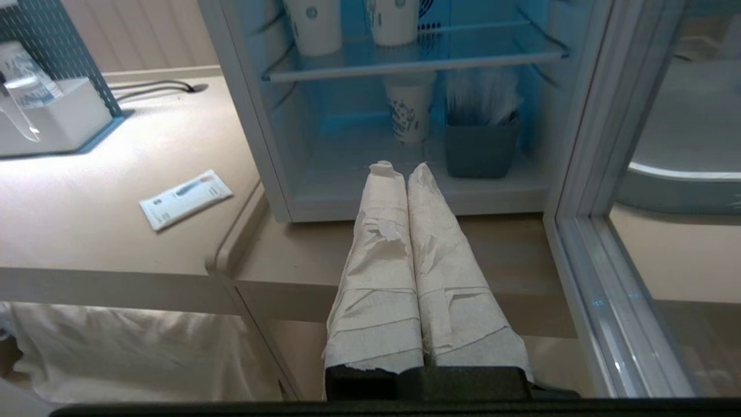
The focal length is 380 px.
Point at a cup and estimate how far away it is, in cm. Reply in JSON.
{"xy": [320, 35], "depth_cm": 42.0}
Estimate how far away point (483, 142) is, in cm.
42.9
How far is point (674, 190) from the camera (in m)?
0.45
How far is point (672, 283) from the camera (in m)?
0.40
